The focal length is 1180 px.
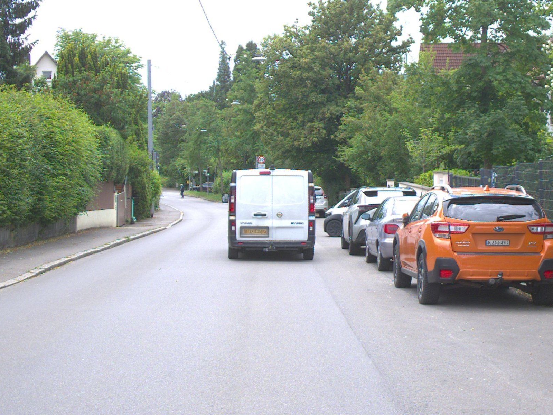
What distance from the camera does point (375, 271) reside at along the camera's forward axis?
2183 centimetres

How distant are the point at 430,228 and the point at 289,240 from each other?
27.1ft

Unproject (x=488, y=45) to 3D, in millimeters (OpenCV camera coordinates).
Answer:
(7894, -5965, 43990)

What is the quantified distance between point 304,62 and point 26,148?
164 feet

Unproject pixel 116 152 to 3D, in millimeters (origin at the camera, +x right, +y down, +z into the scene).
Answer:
(-5193, -1780, 38444)

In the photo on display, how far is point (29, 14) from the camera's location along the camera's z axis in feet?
115

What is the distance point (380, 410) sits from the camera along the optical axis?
8.29 metres

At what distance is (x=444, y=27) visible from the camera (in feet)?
139

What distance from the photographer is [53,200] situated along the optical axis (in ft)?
95.4

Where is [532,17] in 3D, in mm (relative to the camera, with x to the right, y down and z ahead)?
(8620, -6358, 39866)

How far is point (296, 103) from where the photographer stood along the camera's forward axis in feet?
247

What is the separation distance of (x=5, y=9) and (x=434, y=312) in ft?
72.8

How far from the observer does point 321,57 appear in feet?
238

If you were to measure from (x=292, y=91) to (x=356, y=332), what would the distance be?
211 feet

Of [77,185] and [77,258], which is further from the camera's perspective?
[77,185]

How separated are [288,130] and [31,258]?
180 ft

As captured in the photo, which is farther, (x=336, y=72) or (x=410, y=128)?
(x=336, y=72)

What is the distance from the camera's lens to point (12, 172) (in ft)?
81.4

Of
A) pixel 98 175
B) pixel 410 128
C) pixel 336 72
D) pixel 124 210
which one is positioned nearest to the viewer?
pixel 98 175

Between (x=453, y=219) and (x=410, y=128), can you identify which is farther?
(x=410, y=128)

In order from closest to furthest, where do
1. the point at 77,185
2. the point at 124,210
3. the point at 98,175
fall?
the point at 77,185
the point at 98,175
the point at 124,210

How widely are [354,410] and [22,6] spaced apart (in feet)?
95.2

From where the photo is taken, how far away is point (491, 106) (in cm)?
4130
